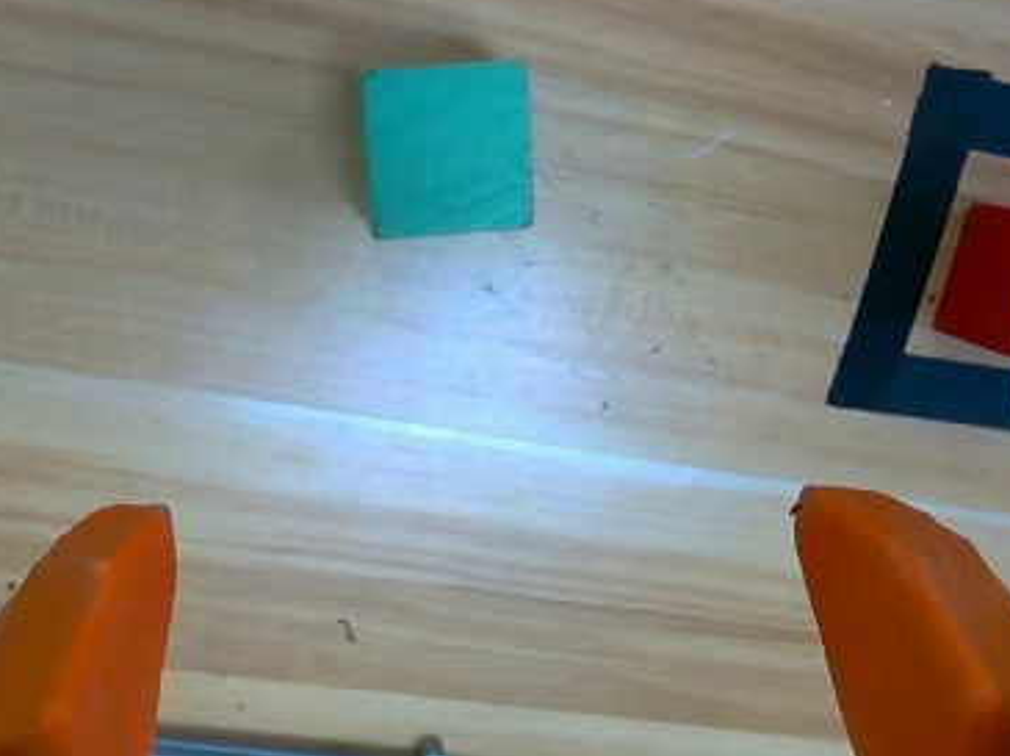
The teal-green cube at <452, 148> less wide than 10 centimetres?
Yes
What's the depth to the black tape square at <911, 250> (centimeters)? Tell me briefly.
Roughly 32.9 centimetres from the viewpoint.
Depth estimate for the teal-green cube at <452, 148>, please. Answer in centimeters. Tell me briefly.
Depth: 26.5 centimetres.
